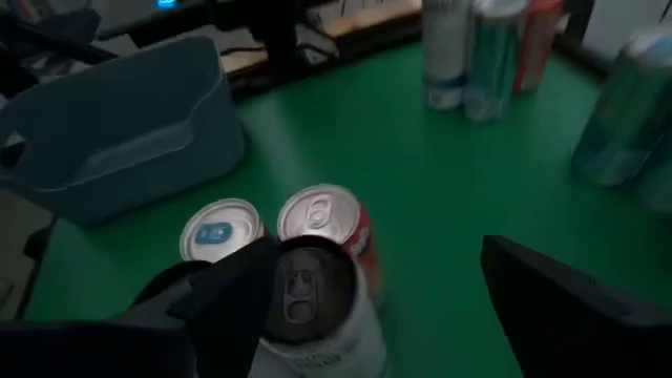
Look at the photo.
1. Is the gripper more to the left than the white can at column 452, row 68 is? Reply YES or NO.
YES
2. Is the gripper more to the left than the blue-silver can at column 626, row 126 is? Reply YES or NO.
YES
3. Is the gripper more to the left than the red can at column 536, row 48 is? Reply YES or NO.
YES
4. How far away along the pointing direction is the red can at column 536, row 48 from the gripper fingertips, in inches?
13.1 inches
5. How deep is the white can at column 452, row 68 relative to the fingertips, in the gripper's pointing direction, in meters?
0.329 meters
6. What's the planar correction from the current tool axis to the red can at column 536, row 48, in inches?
right by 8.5 inches, up by 2.8 inches
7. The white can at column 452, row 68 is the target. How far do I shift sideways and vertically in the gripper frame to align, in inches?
right by 4.7 inches, up by 2.0 inches
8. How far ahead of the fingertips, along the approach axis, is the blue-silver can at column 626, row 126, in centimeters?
18.5 centimeters
